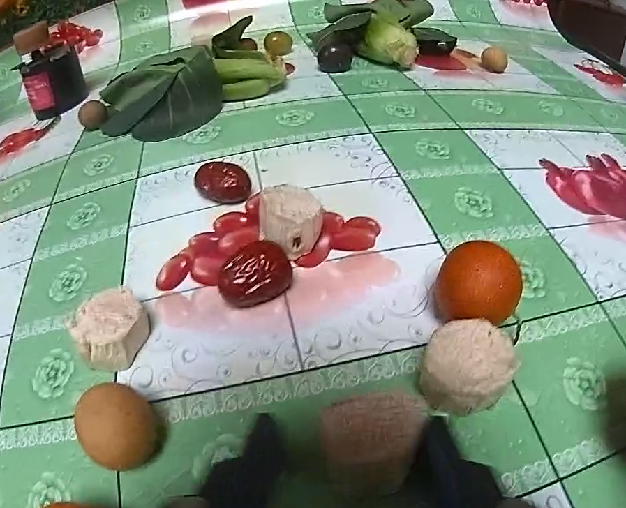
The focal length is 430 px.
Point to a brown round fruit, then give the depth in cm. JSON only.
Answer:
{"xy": [116, 424], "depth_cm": 10.7}

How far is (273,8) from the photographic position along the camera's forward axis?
0.436 m

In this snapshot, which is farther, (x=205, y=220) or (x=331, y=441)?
(x=205, y=220)

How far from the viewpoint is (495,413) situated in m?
0.123

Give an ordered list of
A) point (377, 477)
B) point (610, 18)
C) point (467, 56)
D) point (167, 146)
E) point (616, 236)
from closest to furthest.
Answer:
point (377, 477) → point (616, 236) → point (167, 146) → point (467, 56) → point (610, 18)

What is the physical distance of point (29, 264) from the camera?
0.189 m

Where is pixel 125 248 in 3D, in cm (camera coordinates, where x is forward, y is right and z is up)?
(18.9, -8.7, 0.5)

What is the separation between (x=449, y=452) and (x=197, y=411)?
8.1cm

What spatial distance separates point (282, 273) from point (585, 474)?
12.7 centimetres

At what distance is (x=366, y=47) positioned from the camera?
329 mm

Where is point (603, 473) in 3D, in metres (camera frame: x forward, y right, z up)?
(0.102, 0.094, -0.067)

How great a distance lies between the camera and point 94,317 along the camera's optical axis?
0.140 metres

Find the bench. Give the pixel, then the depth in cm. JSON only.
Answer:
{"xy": [424, 148], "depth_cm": 23.3}

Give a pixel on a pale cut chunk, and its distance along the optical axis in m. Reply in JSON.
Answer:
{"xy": [369, 443], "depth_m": 0.102}

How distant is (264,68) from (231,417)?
23.6 cm

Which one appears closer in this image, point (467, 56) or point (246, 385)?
point (246, 385)

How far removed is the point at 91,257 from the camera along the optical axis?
0.187m

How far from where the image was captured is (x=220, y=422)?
0.127 meters

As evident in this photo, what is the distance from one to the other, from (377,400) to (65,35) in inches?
21.05

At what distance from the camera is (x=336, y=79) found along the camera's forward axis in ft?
1.026
